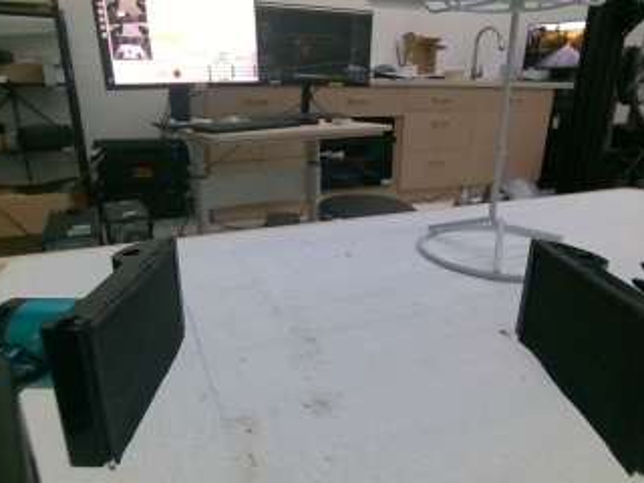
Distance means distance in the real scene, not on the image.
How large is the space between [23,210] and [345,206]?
170.2cm

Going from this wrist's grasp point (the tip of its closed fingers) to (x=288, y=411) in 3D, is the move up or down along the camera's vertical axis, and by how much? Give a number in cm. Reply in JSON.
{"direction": "down", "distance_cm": 6.9}

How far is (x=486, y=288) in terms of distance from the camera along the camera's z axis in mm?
324

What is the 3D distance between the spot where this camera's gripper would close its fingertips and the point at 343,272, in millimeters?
234

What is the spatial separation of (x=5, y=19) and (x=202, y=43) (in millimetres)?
1653

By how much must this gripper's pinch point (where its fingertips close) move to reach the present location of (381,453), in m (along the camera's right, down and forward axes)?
(0.018, 0.077, 0.060)

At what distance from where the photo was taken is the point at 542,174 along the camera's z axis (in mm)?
3408

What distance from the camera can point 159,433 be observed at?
18.0cm

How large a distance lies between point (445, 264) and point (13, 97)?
3.079 m

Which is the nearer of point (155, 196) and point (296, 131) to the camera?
point (296, 131)

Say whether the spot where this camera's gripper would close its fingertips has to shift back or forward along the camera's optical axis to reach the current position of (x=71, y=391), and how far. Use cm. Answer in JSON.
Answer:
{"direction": "back", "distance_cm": 5.1}

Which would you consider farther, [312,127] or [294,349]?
[312,127]

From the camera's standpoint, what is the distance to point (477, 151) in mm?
3191

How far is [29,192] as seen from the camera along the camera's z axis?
2.282 m

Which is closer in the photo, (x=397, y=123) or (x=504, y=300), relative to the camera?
(x=504, y=300)

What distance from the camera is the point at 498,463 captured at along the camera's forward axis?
17.1 centimetres

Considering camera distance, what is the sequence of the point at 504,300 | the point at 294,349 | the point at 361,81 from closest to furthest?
the point at 294,349 < the point at 504,300 < the point at 361,81

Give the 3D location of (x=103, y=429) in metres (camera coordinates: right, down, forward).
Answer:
(-0.033, 0.028, 0.065)

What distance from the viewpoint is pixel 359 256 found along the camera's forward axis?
1.255 feet

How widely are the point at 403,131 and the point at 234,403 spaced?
2.893 meters

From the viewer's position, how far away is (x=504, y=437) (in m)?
0.184

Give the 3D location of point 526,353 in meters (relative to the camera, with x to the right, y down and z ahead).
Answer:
(0.112, 0.062, 0.243)

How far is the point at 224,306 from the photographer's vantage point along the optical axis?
0.289 metres

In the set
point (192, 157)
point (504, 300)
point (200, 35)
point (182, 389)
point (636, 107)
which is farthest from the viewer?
point (636, 107)

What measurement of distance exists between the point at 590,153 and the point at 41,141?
3037mm

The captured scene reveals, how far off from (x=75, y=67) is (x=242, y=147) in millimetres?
1138

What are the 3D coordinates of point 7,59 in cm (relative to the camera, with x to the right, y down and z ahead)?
(-178.0, -103.0, 239.2)
